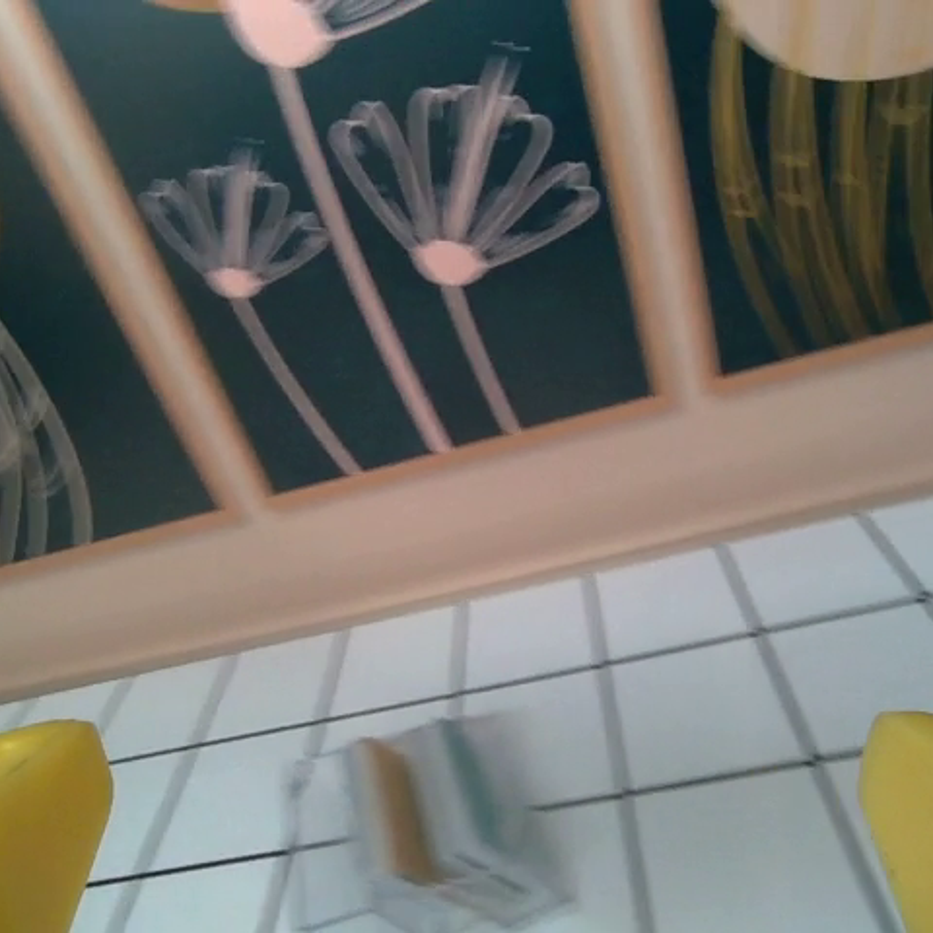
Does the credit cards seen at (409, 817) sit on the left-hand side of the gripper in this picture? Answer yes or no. Yes
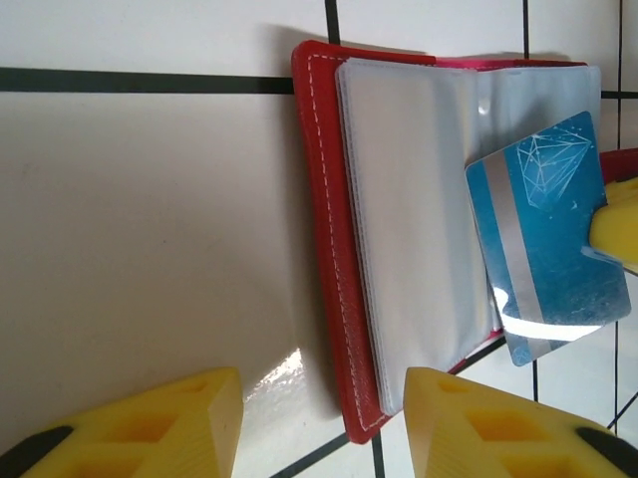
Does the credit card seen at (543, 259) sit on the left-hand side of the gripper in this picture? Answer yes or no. No
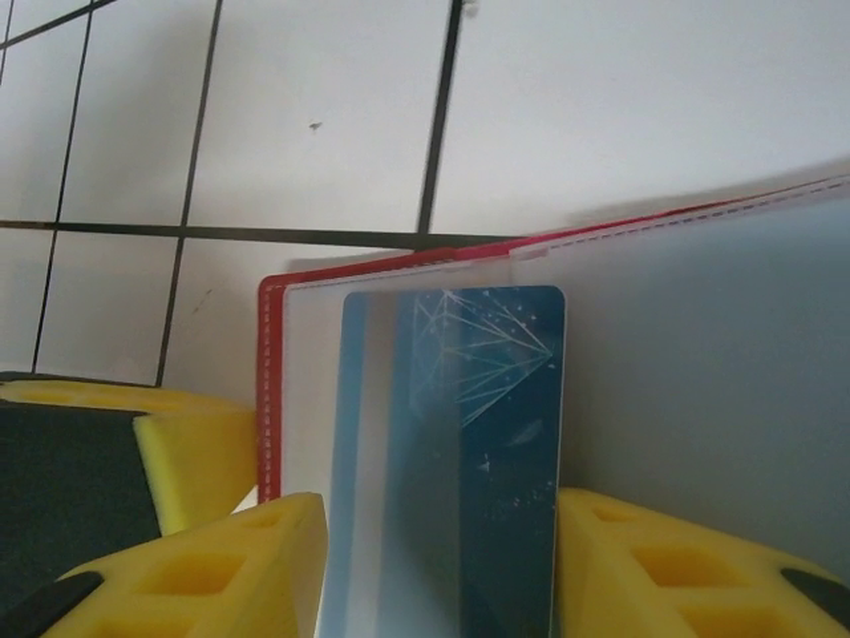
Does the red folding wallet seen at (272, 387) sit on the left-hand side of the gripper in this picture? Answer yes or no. Yes
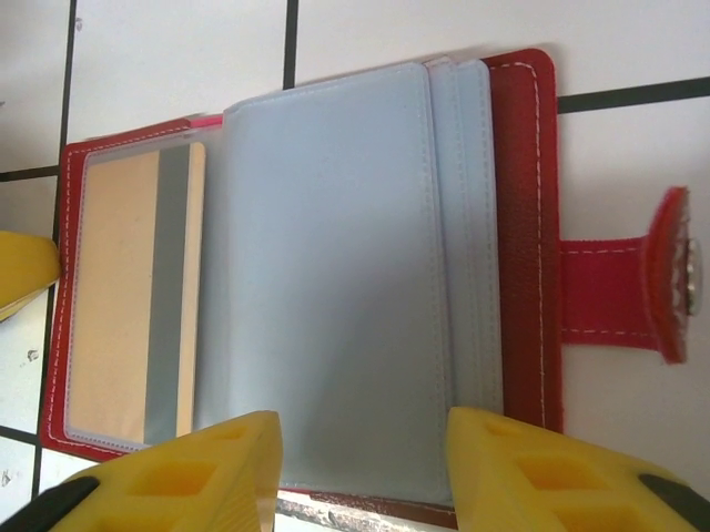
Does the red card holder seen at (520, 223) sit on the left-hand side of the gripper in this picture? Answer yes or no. No
